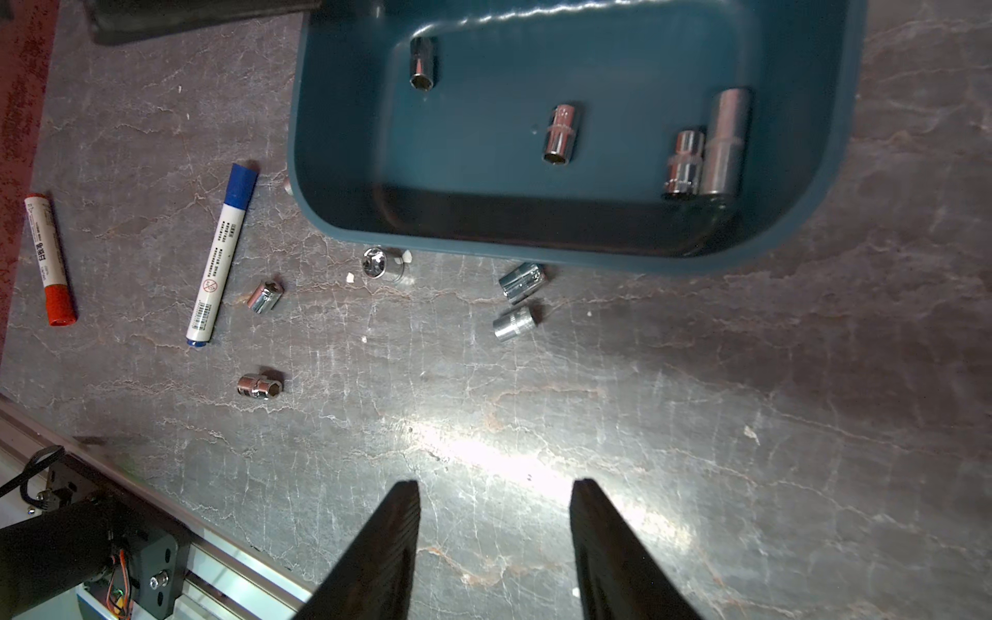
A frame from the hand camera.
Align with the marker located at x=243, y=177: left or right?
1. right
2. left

2

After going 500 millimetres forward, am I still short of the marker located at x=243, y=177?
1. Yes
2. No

2

